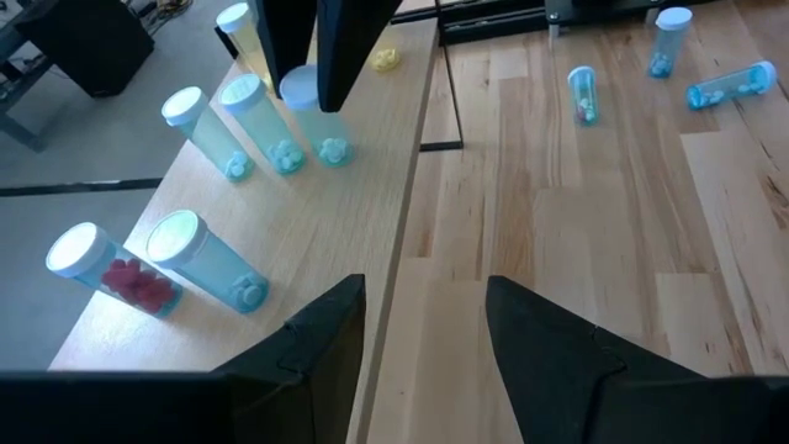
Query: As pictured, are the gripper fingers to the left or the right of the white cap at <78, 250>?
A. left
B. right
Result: B
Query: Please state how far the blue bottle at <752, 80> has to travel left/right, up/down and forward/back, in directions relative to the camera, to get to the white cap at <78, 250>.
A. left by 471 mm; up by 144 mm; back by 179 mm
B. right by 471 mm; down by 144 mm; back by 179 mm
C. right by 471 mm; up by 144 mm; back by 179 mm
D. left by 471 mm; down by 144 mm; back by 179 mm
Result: D
